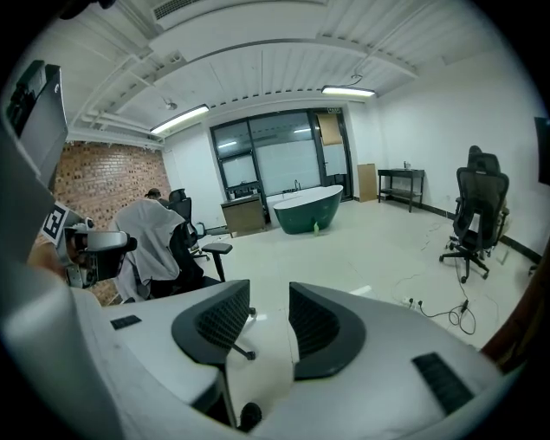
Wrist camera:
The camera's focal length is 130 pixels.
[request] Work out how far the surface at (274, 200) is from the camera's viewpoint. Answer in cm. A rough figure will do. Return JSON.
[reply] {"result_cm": 265}
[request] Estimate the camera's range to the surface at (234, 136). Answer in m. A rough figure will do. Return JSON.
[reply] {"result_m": 2.75}
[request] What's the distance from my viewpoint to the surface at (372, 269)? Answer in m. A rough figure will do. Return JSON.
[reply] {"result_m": 1.09}
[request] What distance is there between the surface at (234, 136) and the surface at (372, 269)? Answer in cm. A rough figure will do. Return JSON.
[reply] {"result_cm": 361}
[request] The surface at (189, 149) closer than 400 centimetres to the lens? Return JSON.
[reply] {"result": true}
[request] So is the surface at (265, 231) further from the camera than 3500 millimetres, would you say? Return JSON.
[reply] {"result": false}
